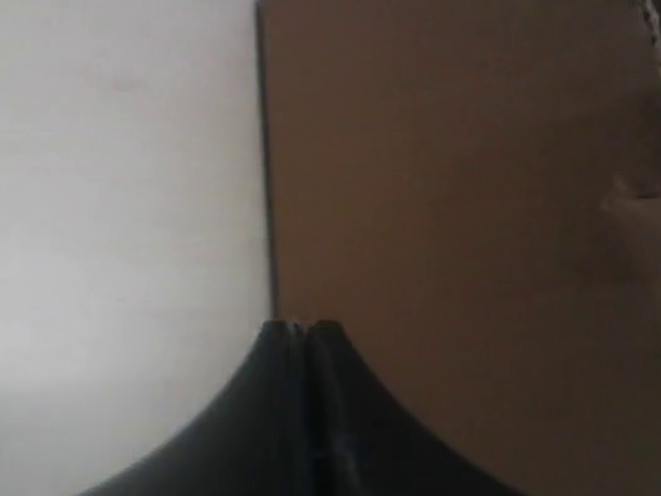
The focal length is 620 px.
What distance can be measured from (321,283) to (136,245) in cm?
8.9

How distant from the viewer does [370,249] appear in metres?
0.272

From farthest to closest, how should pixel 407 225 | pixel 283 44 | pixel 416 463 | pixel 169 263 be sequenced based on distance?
pixel 283 44, pixel 169 263, pixel 407 225, pixel 416 463

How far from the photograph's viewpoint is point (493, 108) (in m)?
0.227

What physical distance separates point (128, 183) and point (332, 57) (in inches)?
4.61

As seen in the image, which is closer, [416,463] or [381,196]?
[416,463]

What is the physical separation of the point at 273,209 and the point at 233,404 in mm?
258

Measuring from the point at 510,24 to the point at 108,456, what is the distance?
233mm

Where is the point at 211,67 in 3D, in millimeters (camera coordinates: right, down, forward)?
(-66, -101, 342)

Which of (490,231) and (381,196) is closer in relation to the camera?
(490,231)

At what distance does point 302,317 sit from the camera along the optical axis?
0.305 metres

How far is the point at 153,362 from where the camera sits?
28.2 centimetres

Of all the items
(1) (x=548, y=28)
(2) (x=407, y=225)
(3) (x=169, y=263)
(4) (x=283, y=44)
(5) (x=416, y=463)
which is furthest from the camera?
(4) (x=283, y=44)

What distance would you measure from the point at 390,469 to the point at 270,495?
0.015 meters

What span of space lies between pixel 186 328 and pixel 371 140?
0.125m

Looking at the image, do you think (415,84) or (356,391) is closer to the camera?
(356,391)

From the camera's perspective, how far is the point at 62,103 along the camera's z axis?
0.935ft

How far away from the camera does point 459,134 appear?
0.780ft

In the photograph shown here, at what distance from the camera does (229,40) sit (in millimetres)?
354

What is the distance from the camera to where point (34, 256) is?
261mm

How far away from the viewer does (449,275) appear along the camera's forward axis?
0.237m

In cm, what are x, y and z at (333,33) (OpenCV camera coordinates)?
(0.2, -10.6, 30.3)

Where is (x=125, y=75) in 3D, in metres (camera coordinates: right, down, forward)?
(-0.104, -0.087, 0.308)
